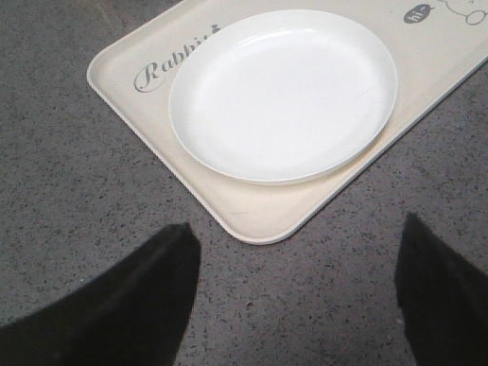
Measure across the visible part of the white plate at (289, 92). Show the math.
Physical size ~ 18.0 cm
Edge pixels: (170, 97), (395, 97)
Apparent size = 395 - 170 = 225 px
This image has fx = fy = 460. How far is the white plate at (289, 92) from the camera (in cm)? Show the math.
Distance = focal length * physical size / apparent size = 460 * 18.0 / 225 = 36.8 cm
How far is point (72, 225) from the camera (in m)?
0.345
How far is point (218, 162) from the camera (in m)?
0.349
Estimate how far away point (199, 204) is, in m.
0.340
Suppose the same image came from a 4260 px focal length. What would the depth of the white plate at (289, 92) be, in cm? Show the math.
Distance = focal length * physical size / apparent size = 4260 * 18.0 / 225 = 340.8 cm
